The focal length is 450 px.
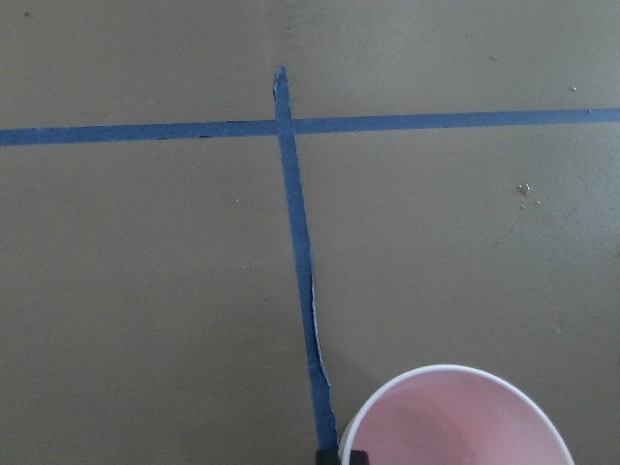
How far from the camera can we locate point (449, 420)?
211mm

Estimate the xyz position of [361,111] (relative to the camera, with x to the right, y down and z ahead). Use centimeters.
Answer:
(3.2, -7.6, 27.7)

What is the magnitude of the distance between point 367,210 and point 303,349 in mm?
86

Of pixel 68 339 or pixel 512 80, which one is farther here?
pixel 512 80

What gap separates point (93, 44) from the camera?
0.262 meters

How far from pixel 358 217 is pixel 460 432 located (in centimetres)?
12.0

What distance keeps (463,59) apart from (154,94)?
201 millimetres

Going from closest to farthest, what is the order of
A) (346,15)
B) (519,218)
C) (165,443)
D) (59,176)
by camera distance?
1. (165,443)
2. (59,176)
3. (519,218)
4. (346,15)

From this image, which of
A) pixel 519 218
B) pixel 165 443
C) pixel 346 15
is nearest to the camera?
pixel 165 443

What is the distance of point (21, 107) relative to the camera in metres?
0.244

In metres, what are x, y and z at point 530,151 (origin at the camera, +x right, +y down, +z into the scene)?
(0.141, -0.054, 0.289)

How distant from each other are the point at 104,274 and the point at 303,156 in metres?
0.124

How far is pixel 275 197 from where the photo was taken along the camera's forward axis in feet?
0.827

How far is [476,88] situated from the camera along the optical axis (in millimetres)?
297

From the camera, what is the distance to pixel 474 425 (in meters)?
0.203

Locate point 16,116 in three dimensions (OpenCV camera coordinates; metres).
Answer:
(-0.158, -0.064, 0.242)

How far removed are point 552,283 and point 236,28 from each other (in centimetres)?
24.5

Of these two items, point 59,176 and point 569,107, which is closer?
point 59,176

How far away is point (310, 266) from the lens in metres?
0.243

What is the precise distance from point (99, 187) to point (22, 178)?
38 millimetres

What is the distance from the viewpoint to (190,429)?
0.211m

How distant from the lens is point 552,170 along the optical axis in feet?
0.943
